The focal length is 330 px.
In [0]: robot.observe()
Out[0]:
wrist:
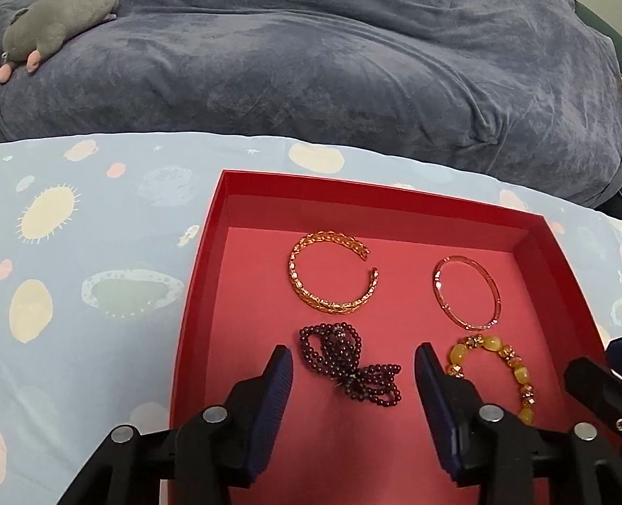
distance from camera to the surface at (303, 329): 181 mm
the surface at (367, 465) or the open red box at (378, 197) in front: The surface at (367, 465)
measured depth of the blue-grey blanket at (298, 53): 611 mm
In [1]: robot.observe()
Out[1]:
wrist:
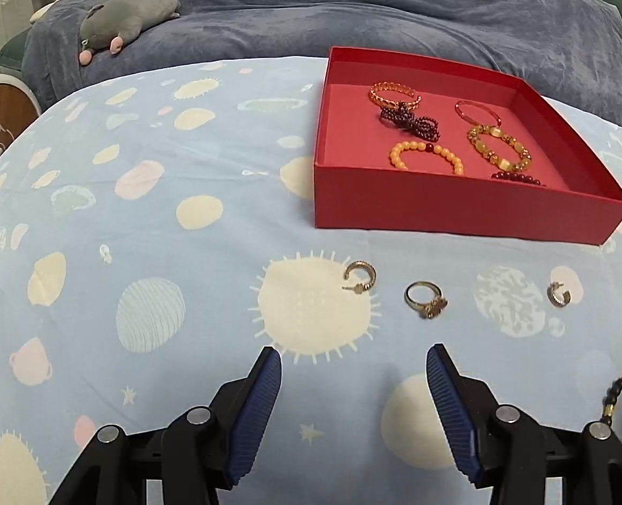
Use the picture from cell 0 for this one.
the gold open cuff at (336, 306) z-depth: 191 mm
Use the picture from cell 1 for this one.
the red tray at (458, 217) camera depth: 190 mm
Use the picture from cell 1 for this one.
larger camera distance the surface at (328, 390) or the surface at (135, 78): The surface at (135, 78)
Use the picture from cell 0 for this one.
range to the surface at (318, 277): 207 mm
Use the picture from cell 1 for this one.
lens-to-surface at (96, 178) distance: 256 mm
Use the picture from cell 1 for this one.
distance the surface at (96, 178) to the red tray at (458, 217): 307 mm
